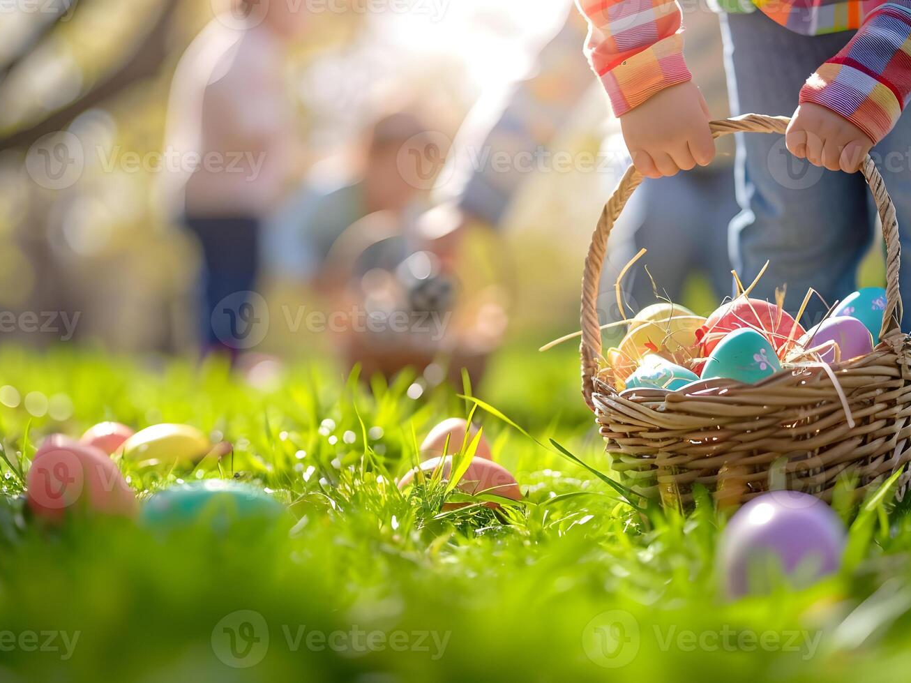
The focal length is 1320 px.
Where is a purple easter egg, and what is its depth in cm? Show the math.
Location: (778, 542)
Edge pixels: (719, 566), (840, 520)
Apparent size = √((840 - 719)² + (566 - 520)²) = 129 px
Real size ≈ 6.1 cm
Distance = focal length × real size / apparent size = 1320 × 6.1 / 129 = 62.4 cm
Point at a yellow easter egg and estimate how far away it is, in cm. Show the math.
Location: (664, 340)
Edge pixels: (617, 347), (695, 335)
Apparent size = √((695 - 617)² + (347 - 335)²) = 79 px
Real size ≈ 5.4 cm
Distance = focal length × real size / apparent size = 1320 × 5.4 / 79 = 90.2 cm
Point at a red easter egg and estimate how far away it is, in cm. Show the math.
Location: (471, 478)
Edge pixels: (407, 473), (519, 485)
Apparent size = √((519 - 407)² + (485 - 473)²) = 113 px
Real size ≈ 7.2 cm
Distance = focal length × real size / apparent size = 1320 × 7.2 / 113 = 84.1 cm
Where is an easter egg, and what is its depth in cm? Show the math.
Location: (210, 506)
Edge pixels: (143, 508), (280, 503)
Apparent size = √((280 - 143)² + (508 - 503)²) = 137 px
Real size ≈ 7.2 cm
Distance = focal length × real size / apparent size = 1320 × 7.2 / 137 = 69.4 cm
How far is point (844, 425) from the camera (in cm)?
74.0
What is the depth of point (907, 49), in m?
0.804
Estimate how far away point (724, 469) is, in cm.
74.8
